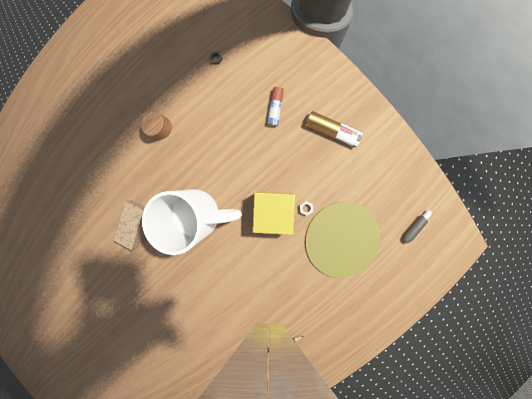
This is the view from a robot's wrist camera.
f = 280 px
The gap between the jaw tips and the coaster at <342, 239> is about 26.5 cm.
Distance from the claw tips to the block at <273, 213> is estimated at 21.0 cm.
With the gripper as reference, the mug sits to the left.
The horizontal and vertical correction to target the cylinder is 14.1 cm to the left and 12.8 cm up.
In the gripper's forward direction, the gap from the tips to the nut at <310, 210> measures 24.3 cm.
